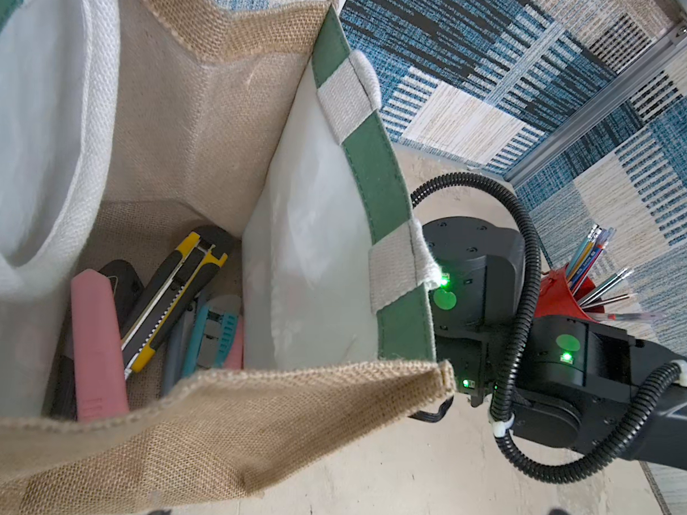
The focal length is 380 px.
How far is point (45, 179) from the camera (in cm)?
17.8
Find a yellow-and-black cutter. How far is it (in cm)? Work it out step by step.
Location: (194, 262)
Edge pixels: (122, 355), (220, 228)
Span in pixels = sqrt((220 - 122)^2 + (355 - 228)^2) = 160 px
Actual span: about 13.2 cm
Depth = focal length * actual span / span in pixels = 380 * 13.2 / 160 = 31.4 cm
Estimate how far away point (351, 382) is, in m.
0.13
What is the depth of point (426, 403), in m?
0.14
